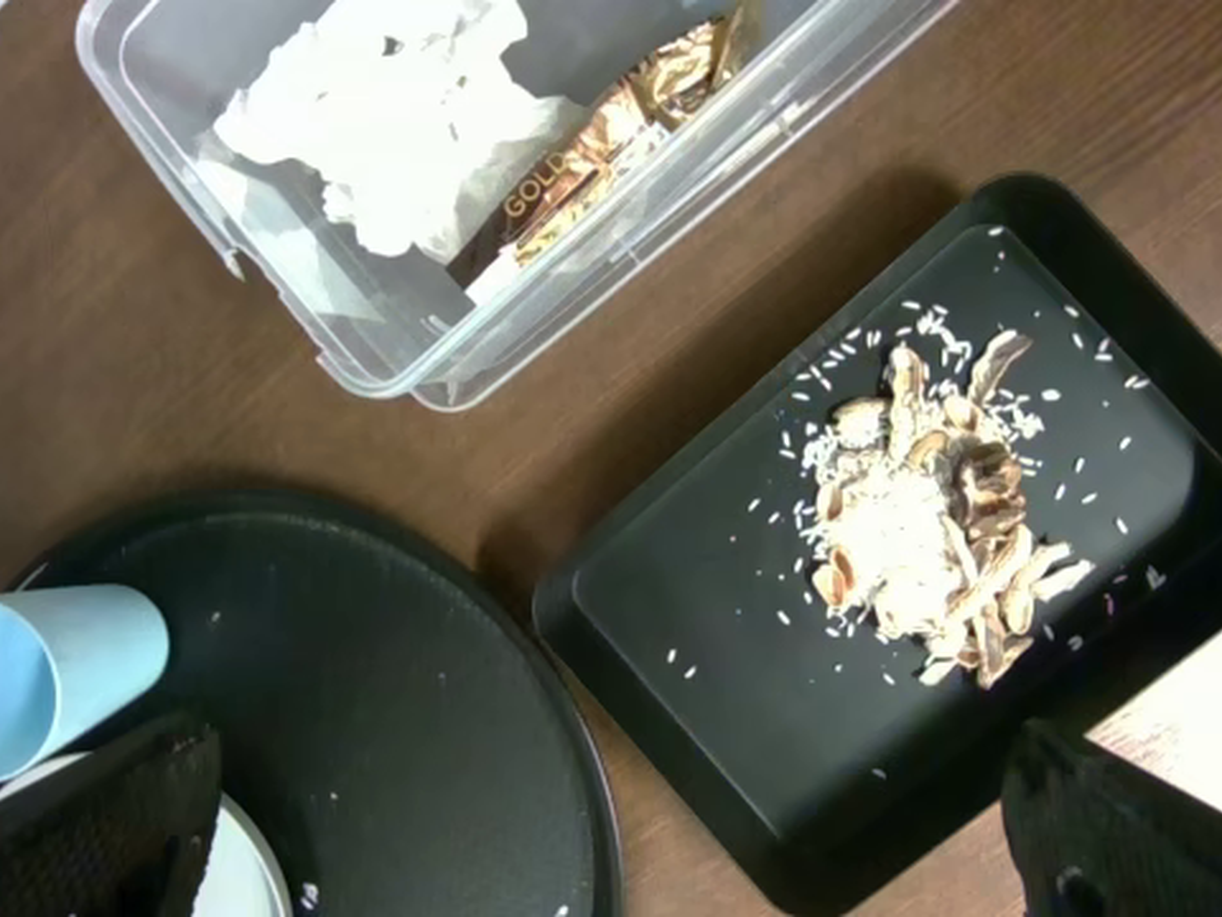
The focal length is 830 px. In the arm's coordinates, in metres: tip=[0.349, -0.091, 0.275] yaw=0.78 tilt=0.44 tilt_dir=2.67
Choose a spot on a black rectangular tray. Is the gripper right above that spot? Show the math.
Black rectangular tray: pixel (831, 762)
Where the gripper would land: (699, 524)
Error right in the image ≈ 0.059 m
Error up in the image ≈ -0.106 m
Image right, in the arm's axes = (cos(yaw), sin(yaw)) = (cos(0.78), sin(0.78)) = (0.711, 0.703)
Image up, in the arm's axes = (-sin(yaw), cos(yaw)) = (-0.703, 0.711)
Move = error right × image right + error up × image up = 0.059 × (0.711, 0.703) + (-0.106) × (-0.703, 0.711) = (0.116, -0.034) m
Goal = tip + move = (0.349, -0.091) + (0.116, -0.034) = (0.465, -0.125) m
Length of the move = √(0.116² + (-0.034)²) = 0.121 m
Lined up (within 0.02 m)? 0.121 ≥ 0.02, so no
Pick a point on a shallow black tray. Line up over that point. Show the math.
Shallow black tray: pixel (413, 767)
Where the gripper would land: (699, 524)
Error right in the image ≈ -0.137 m
Error up in the image ≈ -0.120 m
Image right, in the arm's axes = (cos(yaw), sin(yaw)) = (cos(0.78), sin(0.78)) = (0.711, 0.703)
Image up, in the arm's axes = (-sin(yaw), cos(yaw)) = (-0.703, 0.711)
Move = error right × image right + error up × image up = -0.137 × (0.711, 0.703) + (-0.120) × (-0.703, 0.711) = (-0.013, -0.182) m
Goal = tip + move = (0.349, -0.091) + (-0.013, -0.182) = (0.336, -0.273) m
Length of the move = √((-0.013)² + (-0.182)²) = 0.182 m
Already lined up (within 0.02 m)? 0.182 ≥ 0.02, so no
